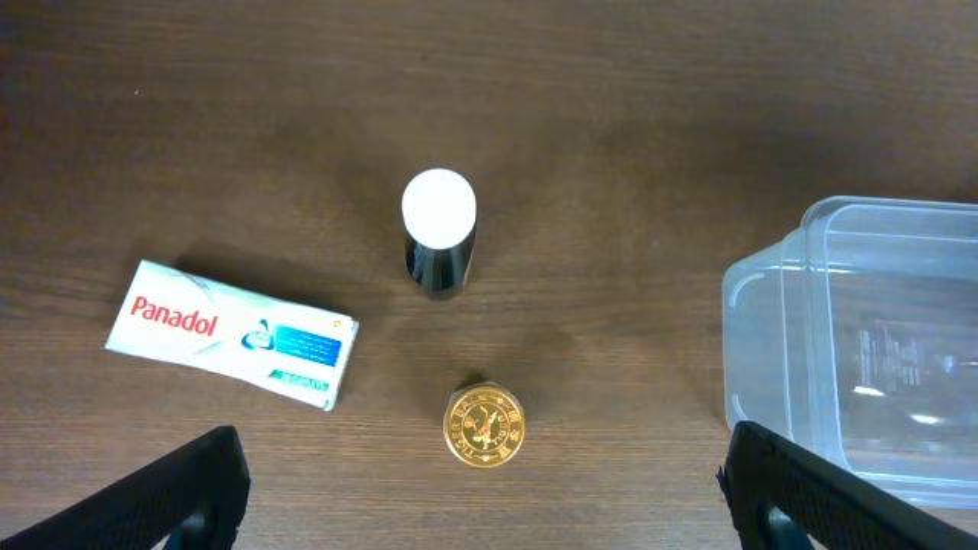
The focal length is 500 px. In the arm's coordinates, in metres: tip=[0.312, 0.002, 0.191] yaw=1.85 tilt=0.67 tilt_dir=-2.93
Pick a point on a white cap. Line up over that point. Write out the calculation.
White cap: pixel (439, 229)
Spot straight below the gripper: (470, 411)
Gap right in the picture ≈ -0.015 m
Gap up in the picture ≈ 0.074 m
Picture right, in the arm's axes = (cos(yaw), sin(yaw)) = (cos(1.85), sin(1.85)) = (-0.276, 0.961)
Picture up, in the arm's axes = (-sin(yaw), cos(yaw)) = (-0.961, -0.276)
Move = gap right × picture right + gap up × picture up = -0.015 × (-0.276, 0.961) + 0.074 × (-0.961, -0.276) = (-0.067, -0.035) m
New position = tip + move = (0.312, 0.002) + (-0.067, -0.035) = (0.245, -0.033) m
Length of the move = √((-0.067)² + (-0.035)²) = 0.076 m
Lined up already (within 0.02 m)? 0.076 ≥ 0.02, so no
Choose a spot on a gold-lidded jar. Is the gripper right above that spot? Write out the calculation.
Gold-lidded jar: pixel (485, 425)
Spot straight below the gripper: (470, 411)
Gap right in the picture ≈ 0.008 m
Gap up in the picture ≈ -0.006 m
Picture right, in the arm's axes = (cos(yaw), sin(yaw)) = (cos(1.85), sin(1.85)) = (-0.276, 0.961)
Picture up, in the arm's axes = (-sin(yaw), cos(yaw)) = (-0.961, -0.276)
Move = gap right × picture right + gap up × picture up = 0.008 × (-0.276, 0.961) + (-0.006) × (-0.961, -0.276) = (0.004, 0.009) m
New position = tip + move = (0.312, 0.002) + (0.004, 0.009) = (0.316, 0.011) m
Length of the move = √(0.004² + 0.009²) = 0.010 m
Lined up (within 0.02 m)? 0.010 < 0.02, so yes
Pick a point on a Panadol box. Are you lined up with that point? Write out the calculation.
Panadol box: pixel (231, 332)
Spot straight below the gripper: (470, 411)
Gap right in the picture ≈ -0.127 m
Gap up in the picture ≈ 0.037 m
Picture right, in the arm's axes = (cos(yaw), sin(yaw)) = (cos(1.85), sin(1.85)) = (-0.276, 0.961)
Picture up, in the arm's axes = (-sin(yaw), cos(yaw)) = (-0.961, -0.276)
Move = gap right × picture right + gap up × picture up = -0.127 × (-0.276, 0.961) + 0.037 × (-0.961, -0.276) = (-0.001, -0.132) m
New position = tip + move = (0.312, 0.002) + (-0.001, -0.132) = (0.311, -0.130) m
Length of the move = √((-0.001)² + (-0.132)²) = 0.132 m
Lined up (within 0.02 m)? 0.132 ≥ 0.02, so no
